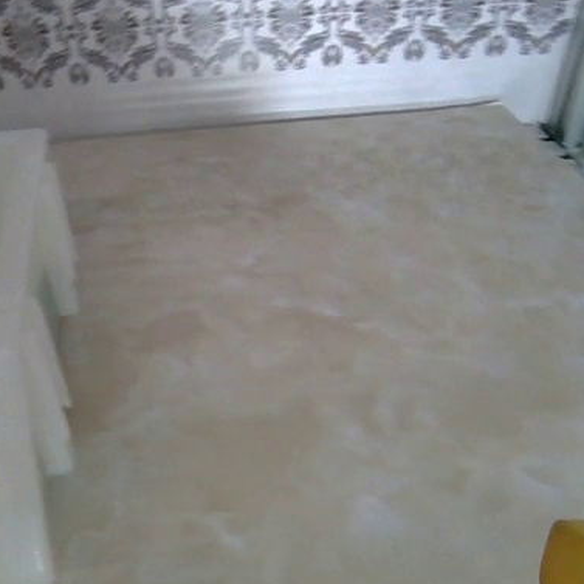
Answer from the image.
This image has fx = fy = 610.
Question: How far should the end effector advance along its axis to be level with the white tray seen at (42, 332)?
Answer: That'd be 97mm.

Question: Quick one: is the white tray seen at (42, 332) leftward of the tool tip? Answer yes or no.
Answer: Yes.

